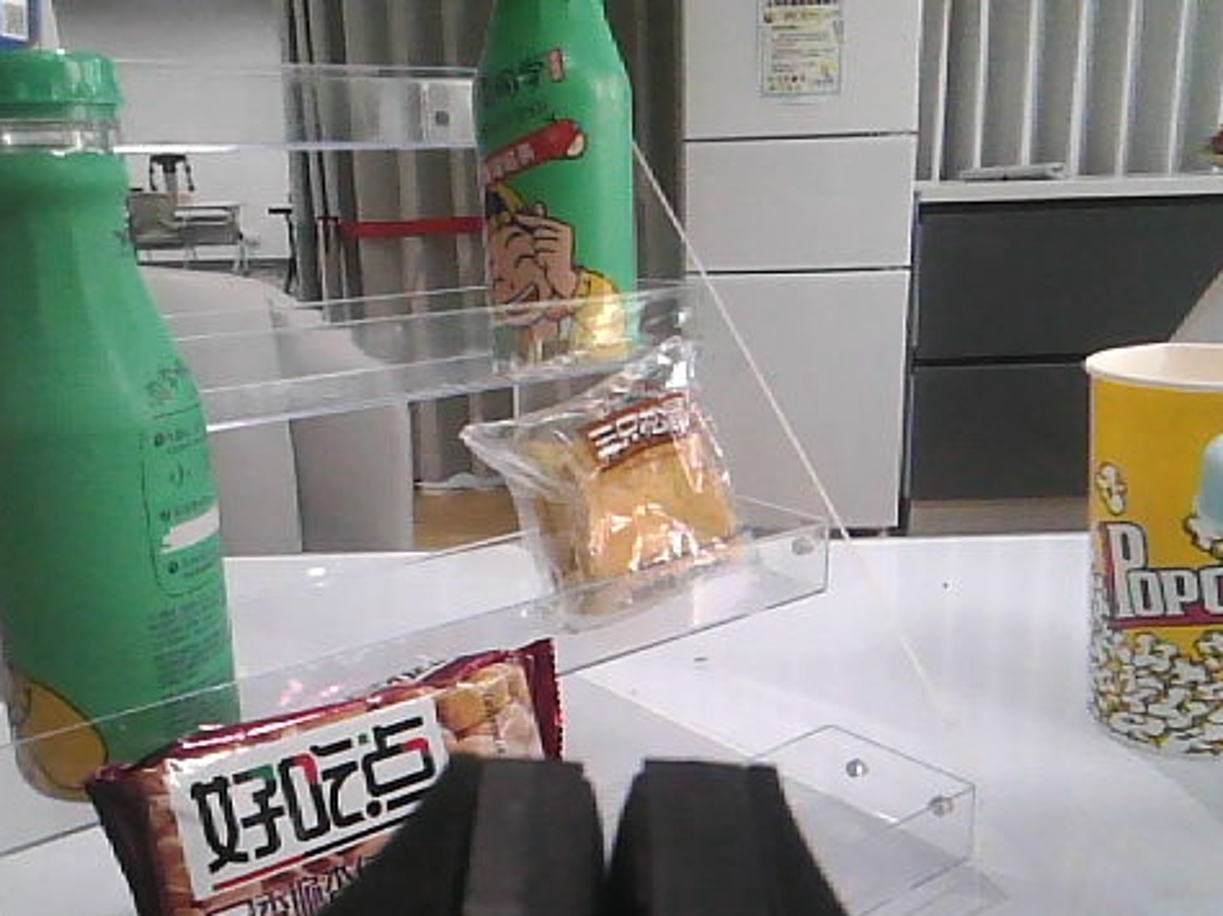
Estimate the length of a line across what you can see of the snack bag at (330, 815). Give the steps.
Physical span ≈ 13.4 cm
Edges: (133, 896), (559, 723)
Span in the image = √((559 − 133)² + (896 − 723)²) = 460 px
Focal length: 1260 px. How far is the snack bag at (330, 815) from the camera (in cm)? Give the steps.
Distance from the camera = focal length × physical span / span in the image = 1260 × 13.4 / 460 = 36.7 cm
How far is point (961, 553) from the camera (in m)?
0.90
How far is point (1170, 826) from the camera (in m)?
0.54
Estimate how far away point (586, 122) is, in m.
0.51
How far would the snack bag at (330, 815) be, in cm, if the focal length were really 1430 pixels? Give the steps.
Distance from the camera = focal length × physical span / span in the image = 1430 × 13.4 / 460 = 41.7 cm
